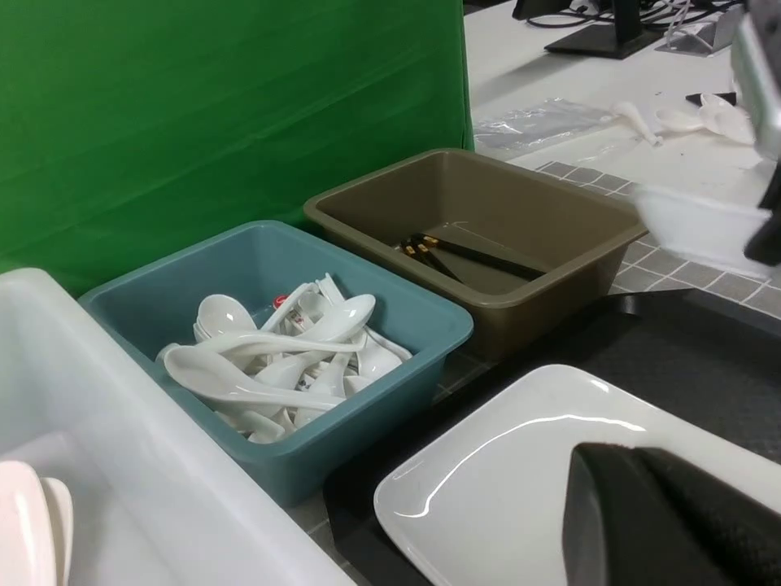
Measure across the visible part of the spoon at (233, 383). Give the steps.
True span ≈ 11.5 cm
Edges: (163, 358), (301, 408)
Span in the image = √((301 − 163)² + (408 − 358)²) = 147 px
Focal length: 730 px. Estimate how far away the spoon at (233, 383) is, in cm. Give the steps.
Distance = focal length × true span ÷ span in the image = 730 × 11.5 ÷ 147 = 57.1 cm
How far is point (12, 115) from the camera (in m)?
0.59
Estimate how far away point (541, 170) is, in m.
1.06
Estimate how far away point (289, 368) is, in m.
0.61
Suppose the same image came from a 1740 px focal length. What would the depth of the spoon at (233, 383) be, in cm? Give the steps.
Distance = focal length × true span ÷ span in the image = 1740 × 11.5 ÷ 147 = 136.1 cm
